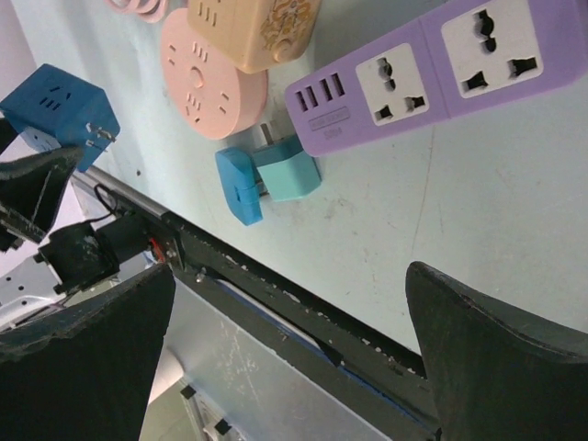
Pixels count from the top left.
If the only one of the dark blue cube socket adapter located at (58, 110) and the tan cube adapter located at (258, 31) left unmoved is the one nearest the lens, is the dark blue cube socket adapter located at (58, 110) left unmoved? No
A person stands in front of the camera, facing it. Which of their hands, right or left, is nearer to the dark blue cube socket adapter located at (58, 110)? Right
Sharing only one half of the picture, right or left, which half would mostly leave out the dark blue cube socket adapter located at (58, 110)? Right
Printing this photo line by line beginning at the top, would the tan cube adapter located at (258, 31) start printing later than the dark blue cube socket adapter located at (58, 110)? No
